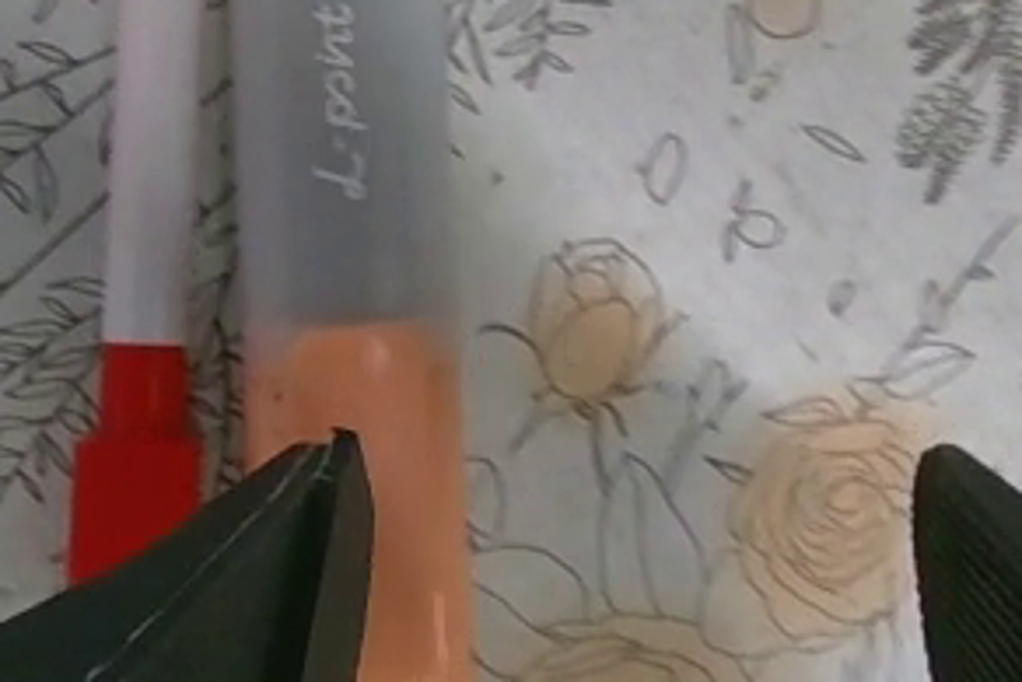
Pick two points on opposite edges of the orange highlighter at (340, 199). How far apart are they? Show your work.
Physical size ≈ 2.3 cm
Opposite edges: (238, 204), (448, 194)
Apparent size = √((448 − 238)² + (204 − 194)²) = 210 px
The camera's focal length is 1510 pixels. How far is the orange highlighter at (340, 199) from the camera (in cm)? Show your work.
Depth = focal length × physical size / apparent size = 1510 × 2.3 / 210 = 16.5 cm
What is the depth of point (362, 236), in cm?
16.2
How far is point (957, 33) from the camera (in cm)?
19.3
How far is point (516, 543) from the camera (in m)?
0.180
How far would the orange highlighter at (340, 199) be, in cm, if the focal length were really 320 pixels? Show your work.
Depth = focal length × physical size / apparent size = 320 × 2.3 / 210 = 3.5 cm
